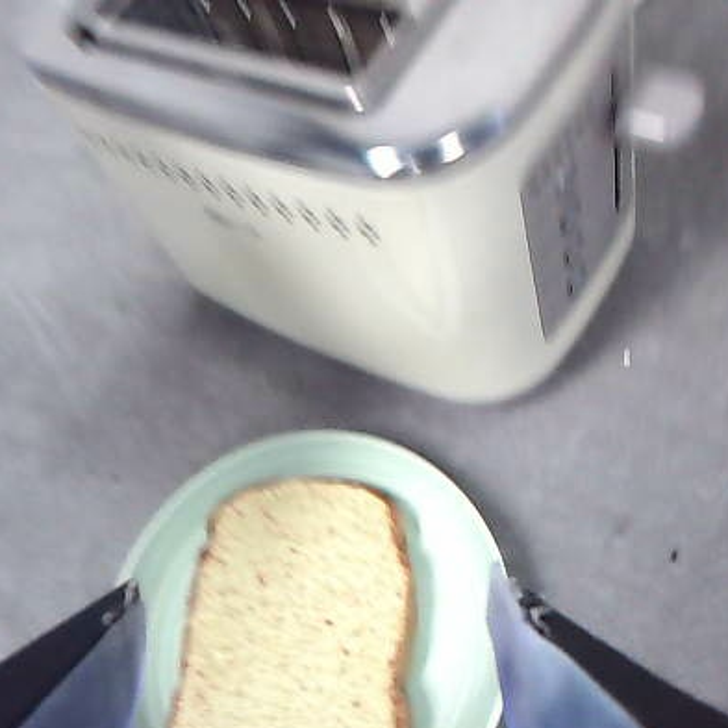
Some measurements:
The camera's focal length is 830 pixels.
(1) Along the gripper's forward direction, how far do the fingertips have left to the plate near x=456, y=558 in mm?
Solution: The forward offset of the plate near x=456, y=558 from the gripper's fingertips along the gripper's axis is 227 mm.
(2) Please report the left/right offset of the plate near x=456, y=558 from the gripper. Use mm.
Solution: In the left-right direction, the plate near x=456, y=558 is displaced from the claw by 63 mm right.
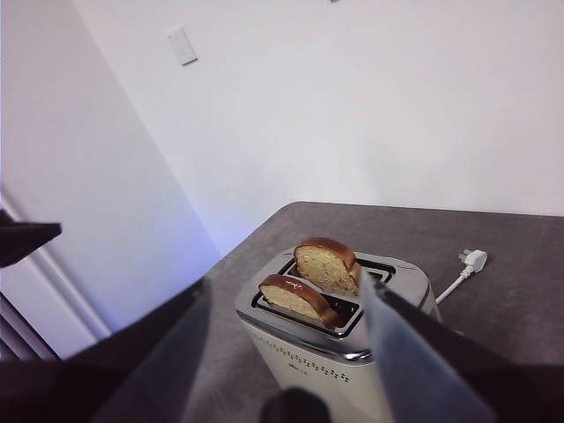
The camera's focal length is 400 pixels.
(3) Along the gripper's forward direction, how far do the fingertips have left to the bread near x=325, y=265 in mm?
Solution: The forward offset of the bread near x=325, y=265 from the gripper's fingertips along the gripper's axis is 338 mm.
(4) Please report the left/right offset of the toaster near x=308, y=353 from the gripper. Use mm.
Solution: In the left-right direction, the toaster near x=308, y=353 is displaced from the claw by 22 mm right.
